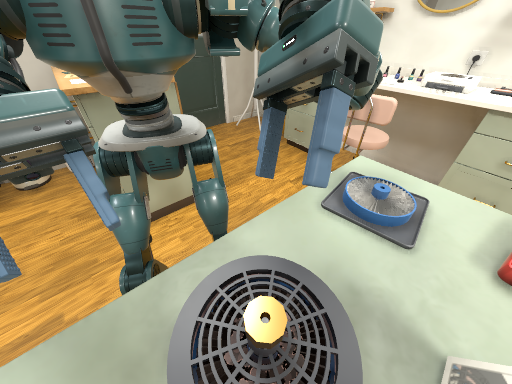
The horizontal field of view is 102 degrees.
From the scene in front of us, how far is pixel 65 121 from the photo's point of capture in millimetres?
178

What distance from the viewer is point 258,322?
16.6 centimetres

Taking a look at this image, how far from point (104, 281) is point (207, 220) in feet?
2.973

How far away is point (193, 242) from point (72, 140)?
1265 millimetres

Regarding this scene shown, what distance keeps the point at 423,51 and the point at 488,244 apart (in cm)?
190.4

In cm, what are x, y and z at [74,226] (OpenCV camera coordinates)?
(-128.2, 24.4, 146.7)

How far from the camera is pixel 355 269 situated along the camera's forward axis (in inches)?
13.38

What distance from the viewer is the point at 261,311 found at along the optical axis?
6.80 inches

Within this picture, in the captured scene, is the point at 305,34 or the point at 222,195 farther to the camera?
the point at 222,195

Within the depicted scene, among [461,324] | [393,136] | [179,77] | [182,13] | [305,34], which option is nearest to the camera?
[305,34]

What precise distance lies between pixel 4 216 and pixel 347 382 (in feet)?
7.792

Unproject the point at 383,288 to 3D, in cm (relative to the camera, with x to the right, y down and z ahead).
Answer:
(19.4, 14.7, 31.5)

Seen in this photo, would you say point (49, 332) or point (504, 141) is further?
point (504, 141)

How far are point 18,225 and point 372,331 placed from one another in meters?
2.193

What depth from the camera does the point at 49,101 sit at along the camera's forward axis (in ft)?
0.580

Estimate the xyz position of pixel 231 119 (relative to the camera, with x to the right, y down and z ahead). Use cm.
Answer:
(-36.5, -107.9, 309.1)

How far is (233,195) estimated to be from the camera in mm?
1751

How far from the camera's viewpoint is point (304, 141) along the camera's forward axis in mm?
2252

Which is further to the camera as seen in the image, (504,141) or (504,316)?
(504,141)

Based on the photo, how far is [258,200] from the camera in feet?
5.584

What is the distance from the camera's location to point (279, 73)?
0.190m

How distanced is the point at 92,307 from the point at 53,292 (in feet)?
0.863

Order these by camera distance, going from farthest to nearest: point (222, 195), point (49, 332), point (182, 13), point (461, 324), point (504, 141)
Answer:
point (504, 141) → point (49, 332) → point (222, 195) → point (182, 13) → point (461, 324)
